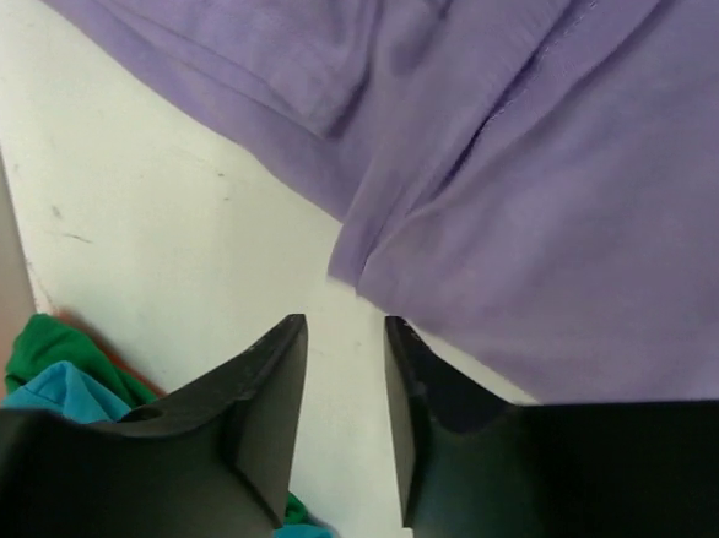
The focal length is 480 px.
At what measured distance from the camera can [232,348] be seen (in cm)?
26.0

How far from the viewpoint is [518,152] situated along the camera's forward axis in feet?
0.487

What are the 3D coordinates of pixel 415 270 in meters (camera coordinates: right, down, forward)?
(0.021, 0.000, 0.176)

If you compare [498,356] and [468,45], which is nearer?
[468,45]

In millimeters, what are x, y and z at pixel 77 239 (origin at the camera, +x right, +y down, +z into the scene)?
(-168, -18, 283)

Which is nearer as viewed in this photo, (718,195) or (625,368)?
(718,195)

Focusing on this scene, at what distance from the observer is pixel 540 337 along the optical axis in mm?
172

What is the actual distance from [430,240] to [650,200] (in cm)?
6.9

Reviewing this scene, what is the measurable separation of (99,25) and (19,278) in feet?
0.706

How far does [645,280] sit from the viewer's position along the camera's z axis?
0.151 m

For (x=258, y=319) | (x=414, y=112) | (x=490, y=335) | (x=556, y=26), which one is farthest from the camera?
(x=258, y=319)

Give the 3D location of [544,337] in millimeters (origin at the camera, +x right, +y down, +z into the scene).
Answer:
(66, 25, 171)

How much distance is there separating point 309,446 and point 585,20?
234mm

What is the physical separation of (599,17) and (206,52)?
139 millimetres

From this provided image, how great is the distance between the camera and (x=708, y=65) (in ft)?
0.405

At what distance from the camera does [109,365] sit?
12.42 inches

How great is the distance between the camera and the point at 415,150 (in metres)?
0.158

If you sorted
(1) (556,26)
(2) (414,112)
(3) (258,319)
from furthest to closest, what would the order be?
(3) (258,319) > (2) (414,112) > (1) (556,26)

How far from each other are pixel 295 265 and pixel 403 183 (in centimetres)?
7.3

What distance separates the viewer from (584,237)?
6.07 inches

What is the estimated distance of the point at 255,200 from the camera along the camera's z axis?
20.9cm

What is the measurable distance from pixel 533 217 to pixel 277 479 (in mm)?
112

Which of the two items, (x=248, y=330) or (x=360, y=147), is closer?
(x=360, y=147)
